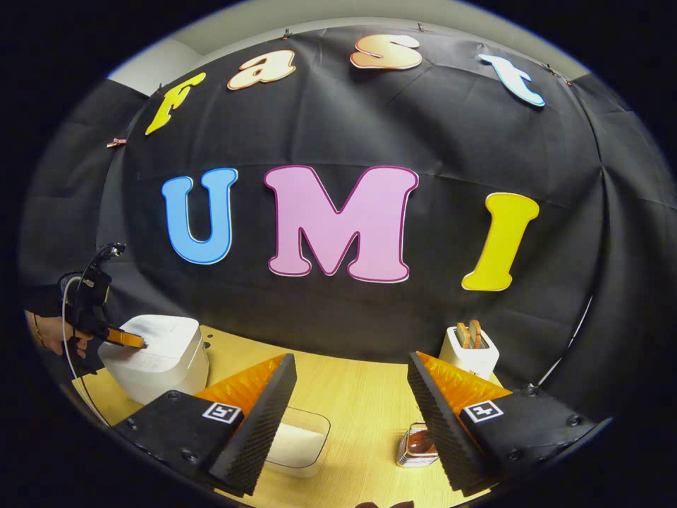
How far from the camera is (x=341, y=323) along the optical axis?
0.607 metres

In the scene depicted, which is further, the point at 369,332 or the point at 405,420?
the point at 369,332

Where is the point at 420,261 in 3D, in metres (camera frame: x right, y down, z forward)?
(0.197, 0.019, 0.516)

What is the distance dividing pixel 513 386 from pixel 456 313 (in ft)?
1.379

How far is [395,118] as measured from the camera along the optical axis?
0.429 m

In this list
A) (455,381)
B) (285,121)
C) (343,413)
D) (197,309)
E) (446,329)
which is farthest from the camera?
(197,309)

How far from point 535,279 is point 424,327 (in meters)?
0.370

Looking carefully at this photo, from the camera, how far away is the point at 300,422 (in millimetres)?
372

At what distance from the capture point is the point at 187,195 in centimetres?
54.6

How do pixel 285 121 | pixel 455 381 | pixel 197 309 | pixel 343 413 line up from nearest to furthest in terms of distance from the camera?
pixel 455 381, pixel 343 413, pixel 285 121, pixel 197 309

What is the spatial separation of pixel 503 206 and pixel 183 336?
2.743 ft

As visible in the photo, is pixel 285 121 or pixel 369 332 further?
pixel 369 332

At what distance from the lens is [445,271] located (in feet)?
1.688

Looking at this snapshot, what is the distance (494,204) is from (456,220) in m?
0.110

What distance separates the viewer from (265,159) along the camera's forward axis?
0.493 m

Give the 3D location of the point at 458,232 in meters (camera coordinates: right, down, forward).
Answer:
(0.282, -0.060, 0.479)

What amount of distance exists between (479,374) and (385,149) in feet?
2.066

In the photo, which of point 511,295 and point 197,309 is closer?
point 511,295

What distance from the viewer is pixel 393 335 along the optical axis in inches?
23.40

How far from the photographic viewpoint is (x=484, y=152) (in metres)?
0.404

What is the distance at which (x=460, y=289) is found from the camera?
0.522 metres

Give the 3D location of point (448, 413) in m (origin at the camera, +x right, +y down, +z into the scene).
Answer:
(0.047, 0.077, 0.065)

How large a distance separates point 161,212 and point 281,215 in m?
0.466
